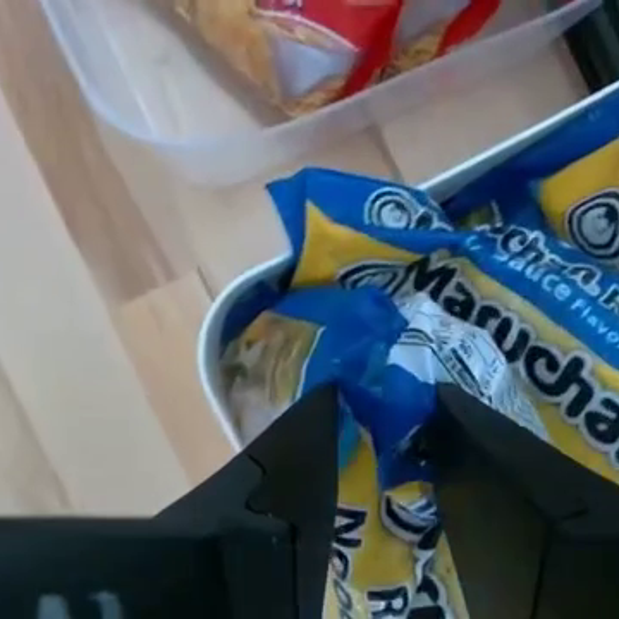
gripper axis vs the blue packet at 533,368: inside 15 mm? nope
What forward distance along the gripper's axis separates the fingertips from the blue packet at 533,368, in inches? approximately 0.9 in
